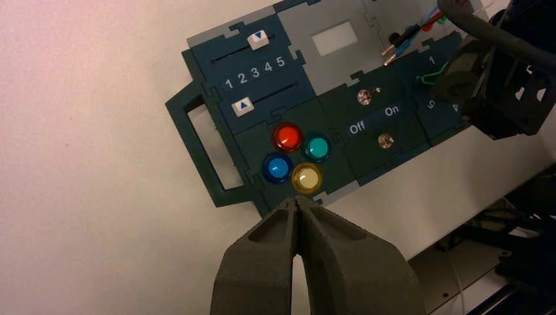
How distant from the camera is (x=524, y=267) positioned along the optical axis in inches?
18.28

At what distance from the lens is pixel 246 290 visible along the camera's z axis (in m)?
0.07

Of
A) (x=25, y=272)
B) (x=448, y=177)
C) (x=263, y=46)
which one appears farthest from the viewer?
(x=448, y=177)

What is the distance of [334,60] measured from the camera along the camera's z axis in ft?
1.03

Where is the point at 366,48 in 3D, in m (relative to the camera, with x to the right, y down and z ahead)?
(0.100, -0.124, 0.319)

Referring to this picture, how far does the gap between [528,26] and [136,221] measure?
0.42 meters

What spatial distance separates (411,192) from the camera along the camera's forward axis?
1.364 ft

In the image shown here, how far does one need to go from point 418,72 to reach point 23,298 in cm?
53.1

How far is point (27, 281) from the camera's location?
331 millimetres

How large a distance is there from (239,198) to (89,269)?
218 millimetres

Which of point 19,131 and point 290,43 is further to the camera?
point 19,131

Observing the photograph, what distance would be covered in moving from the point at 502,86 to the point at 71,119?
436mm

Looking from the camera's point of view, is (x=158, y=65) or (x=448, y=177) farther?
(x=448, y=177)

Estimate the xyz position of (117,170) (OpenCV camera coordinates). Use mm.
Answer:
(-200, 15, 354)

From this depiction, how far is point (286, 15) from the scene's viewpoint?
30.7 cm

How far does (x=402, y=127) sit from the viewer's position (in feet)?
1.06

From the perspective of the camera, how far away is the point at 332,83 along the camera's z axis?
311 mm

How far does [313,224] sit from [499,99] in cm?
17.3

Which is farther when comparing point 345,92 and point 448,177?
point 448,177

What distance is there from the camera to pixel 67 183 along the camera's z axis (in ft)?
1.13

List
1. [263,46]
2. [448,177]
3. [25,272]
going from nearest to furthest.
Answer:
1. [263,46]
2. [25,272]
3. [448,177]

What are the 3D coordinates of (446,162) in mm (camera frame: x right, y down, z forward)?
(257, 6, 427)

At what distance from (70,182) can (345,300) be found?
38.5cm
